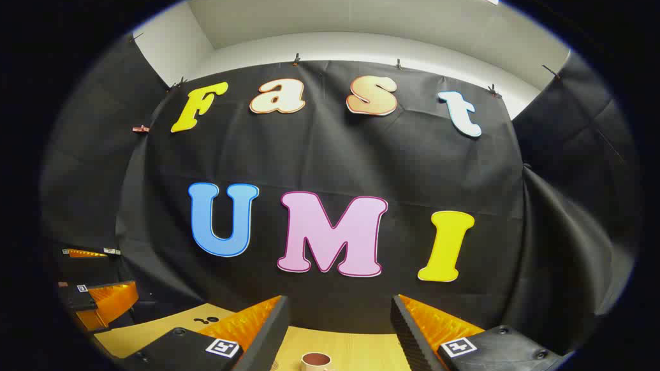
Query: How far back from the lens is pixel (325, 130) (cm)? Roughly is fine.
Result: It's 70 cm away.
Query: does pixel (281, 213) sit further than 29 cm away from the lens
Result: Yes.
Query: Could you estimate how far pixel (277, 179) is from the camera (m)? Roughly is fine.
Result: 0.71 m from the camera.
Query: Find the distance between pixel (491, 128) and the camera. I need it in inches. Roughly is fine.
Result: 25 in or so.
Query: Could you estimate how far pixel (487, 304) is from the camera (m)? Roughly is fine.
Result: That's 0.54 m.
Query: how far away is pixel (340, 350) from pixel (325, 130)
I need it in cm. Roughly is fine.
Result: Close to 87 cm.
